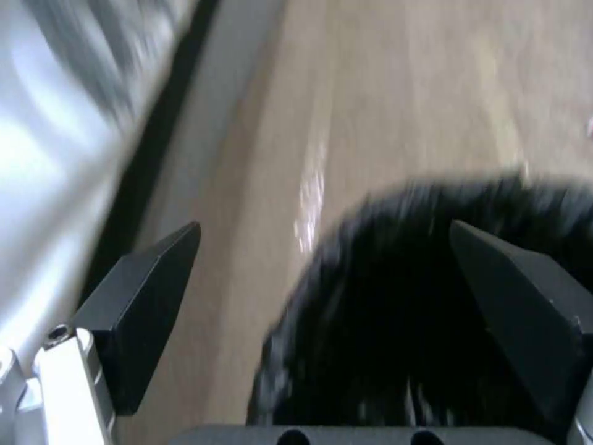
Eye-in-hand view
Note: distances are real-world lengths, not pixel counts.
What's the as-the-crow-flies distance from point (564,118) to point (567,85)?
about 68 mm
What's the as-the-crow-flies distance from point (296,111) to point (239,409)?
about 414 mm
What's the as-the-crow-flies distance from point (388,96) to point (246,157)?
about 291 mm
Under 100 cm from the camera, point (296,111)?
yes
